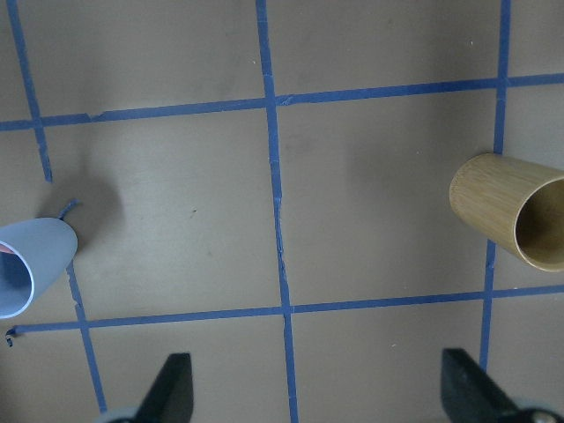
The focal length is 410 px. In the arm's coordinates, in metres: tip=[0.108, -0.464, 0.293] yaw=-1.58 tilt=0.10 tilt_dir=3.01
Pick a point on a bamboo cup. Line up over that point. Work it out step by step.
Bamboo cup: at (508, 197)
Going straight down, the gripper lands at: (298, 208)
Offset right in the picture ~ 0.171 m
Offset up in the picture ~ 0.028 m
Picture right, in the arm's axes = (cos(yaw), sin(yaw)) = (cos(-1.58), sin(-1.58)) = (-0.009, -1.000)
Picture up, in the arm's axes = (-sin(yaw), cos(yaw)) = (1.000, -0.009)
Move = offset right * picture right + offset up * picture up = 0.171 * (-0.009, -1.000) + 0.028 * (1.000, -0.009) = (0.026, -0.171) m
Goal = tip + move = (0.108, -0.464) + (0.026, -0.171) = (0.134, -0.635) m
Distance to move = sqrt(0.026**2 + (-0.171)**2) = 0.173 m
Lined up before moving (within 0.02 m)? 0.173 >= 0.02, so no
